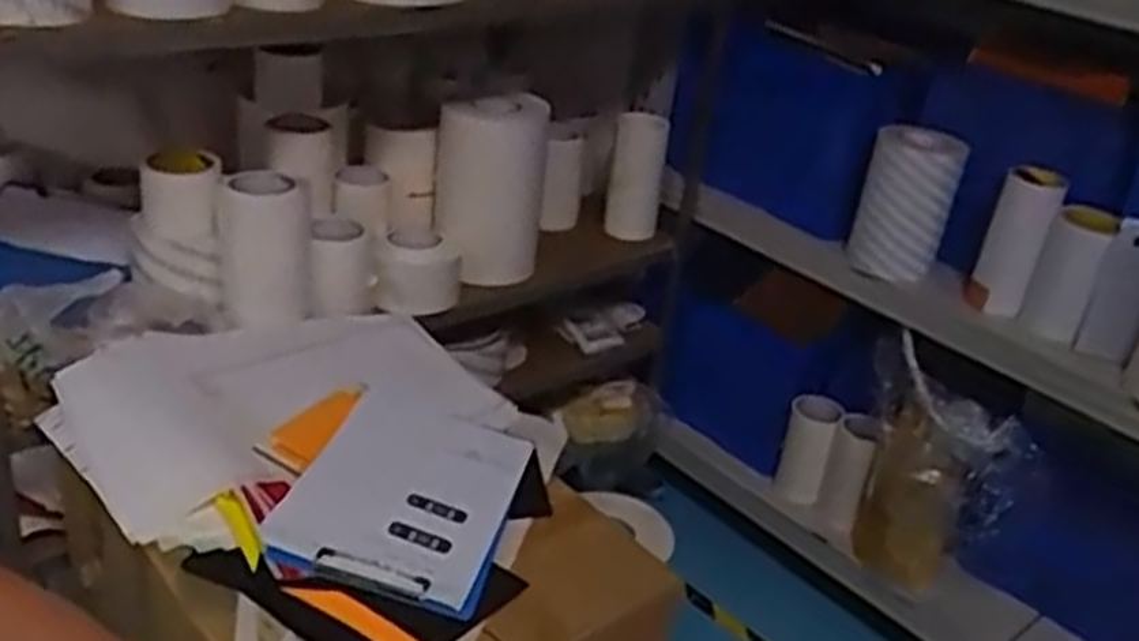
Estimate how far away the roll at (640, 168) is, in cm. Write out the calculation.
Endpoints: (645, 111), (626, 241)
Actual size ≈ 23.1 cm
Apparent size = √((645 - 626)² + (241 - 111)²) = 131 px
Focal length ≈ 1070 px
Depth = focal length × actual size / apparent size = 1070 × 23.1 / 131 = 188.7 cm
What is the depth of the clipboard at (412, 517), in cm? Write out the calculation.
Endpoints: (260, 525), (478, 601)
Actual size ≈ 25.2 cm
Apparent size = √((478 - 260)² + (601 - 525)²) = 231 px
Depth = focal length × actual size / apparent size = 1070 × 25.2 / 231 = 116.7 cm
